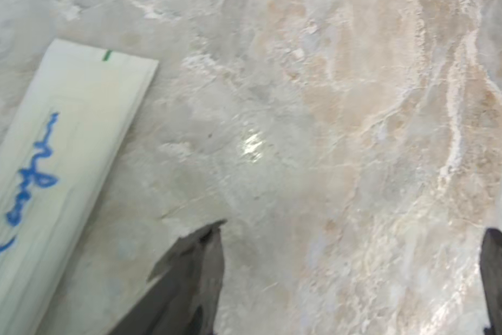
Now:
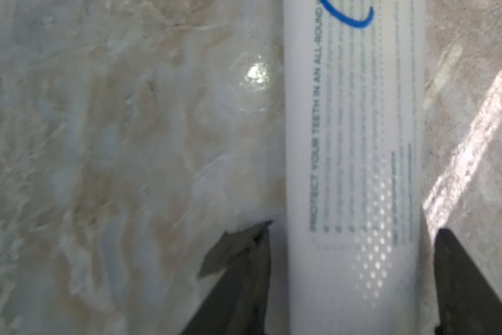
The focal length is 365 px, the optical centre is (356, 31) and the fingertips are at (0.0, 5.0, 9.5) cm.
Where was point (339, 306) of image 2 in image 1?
out of view
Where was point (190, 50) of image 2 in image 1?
[469, 237]
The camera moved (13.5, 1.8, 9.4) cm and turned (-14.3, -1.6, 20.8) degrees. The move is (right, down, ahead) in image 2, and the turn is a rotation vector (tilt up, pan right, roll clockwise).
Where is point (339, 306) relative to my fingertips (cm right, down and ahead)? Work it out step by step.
Match in image 1: out of view, so can't triangulate
Estimated depth ≈ 8.7 cm
Right of the camera ≈ -0.4 cm
Down from the camera ≈ 6.1 cm
Offset = (right, down, depth) - fingertips = (-0.4, 6.1, 8.7) - (0.0, 5.0, 9.5) = (-0.4, 1.1, -0.8) cm
Is that point where the fingertips would close? yes
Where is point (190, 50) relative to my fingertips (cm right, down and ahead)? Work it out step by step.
Match in image 1: (469, 237)
Lens distortion: small
Without the rotation = (469, 237) rotated by (14.3, 1.6, -20.8) degrees = (516, 84)
Parallax in x = 516 - 190 = 326 px
Pixels from centre = 516 - 356 = 160 px
Depth = (focal length · move right - pixels from centre · move ahead) / parallax = (365 · 13.5 - 160 · 9.4) / 326 = (4927.5 - 1504) / 326 = 3423.5 / 326 = 10.5 cm
Right of the camera = (x - centre x) · depth / focal length = (190 - 356) · 10.5 / 365 = -4.8 cm
Down from the camera = (y - centre y) · depth / focal length = (50 - 31) · 10.5 / 365 = 0.5 cm
Offset = (right, down, depth) - fingertips = (-4.8, 0.5, 10.5) - (0.0, 5.0, 9.5) = (-4.8, -4.5, 1.0) cm
Is that point where the fingertips would close? no
